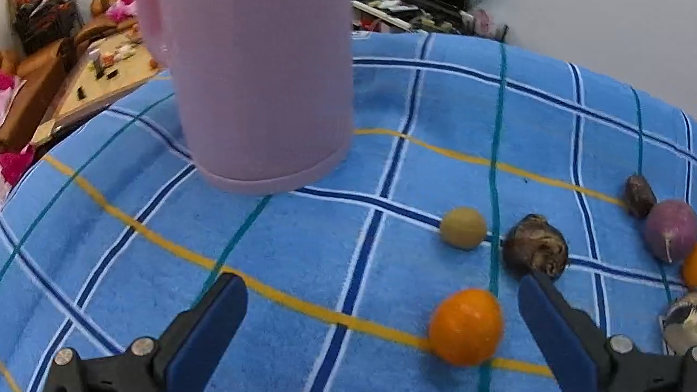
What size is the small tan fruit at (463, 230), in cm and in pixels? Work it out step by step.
True size ≈ 2.5 cm
Opposite edges: (460, 249), (467, 207)
Size in the image = √((467 - 460)² + (249 - 207)²) = 43 px
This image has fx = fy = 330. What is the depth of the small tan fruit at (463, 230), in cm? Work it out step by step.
Distance from the camera = focal length · true size / size in the image = 330 · 2.5 / 43 = 19.2 cm
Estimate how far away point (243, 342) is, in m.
0.138
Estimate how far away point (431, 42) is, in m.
0.295
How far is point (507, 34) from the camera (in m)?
1.453
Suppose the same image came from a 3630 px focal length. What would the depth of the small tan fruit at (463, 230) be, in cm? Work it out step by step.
Distance from the camera = focal length · true size / size in the image = 3630 · 2.5 / 43 = 211.0 cm
